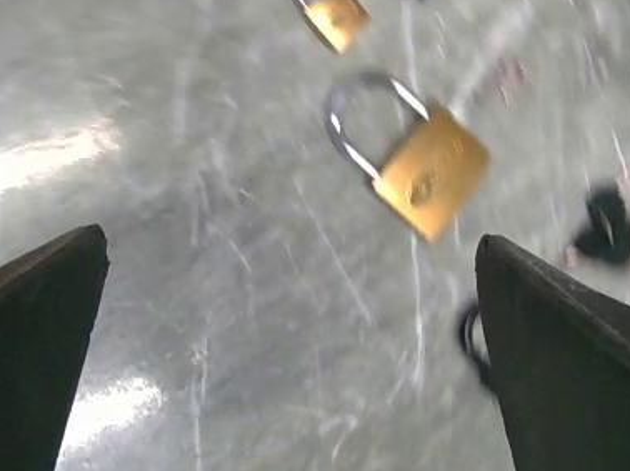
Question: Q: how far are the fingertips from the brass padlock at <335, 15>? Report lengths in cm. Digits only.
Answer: 24.4

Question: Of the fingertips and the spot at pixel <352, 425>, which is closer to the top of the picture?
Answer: the fingertips

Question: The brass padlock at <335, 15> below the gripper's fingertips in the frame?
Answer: no

